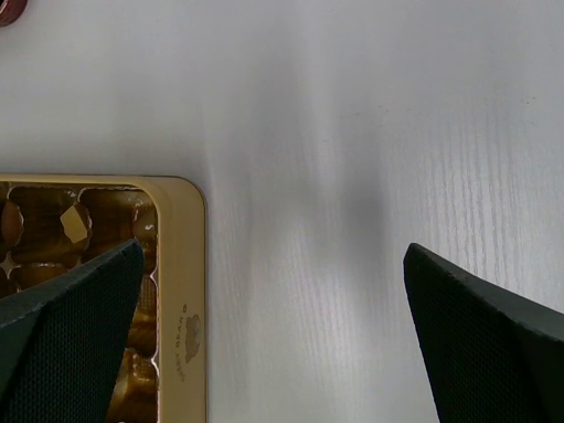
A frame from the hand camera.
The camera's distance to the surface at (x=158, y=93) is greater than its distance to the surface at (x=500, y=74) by 0.039m.
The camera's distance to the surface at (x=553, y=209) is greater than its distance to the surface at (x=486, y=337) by 0.128m.
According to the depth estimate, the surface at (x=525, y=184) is 0.222m from the camera.
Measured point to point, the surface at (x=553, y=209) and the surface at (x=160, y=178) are 0.210m apart.
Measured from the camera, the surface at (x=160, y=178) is 0.243m away.
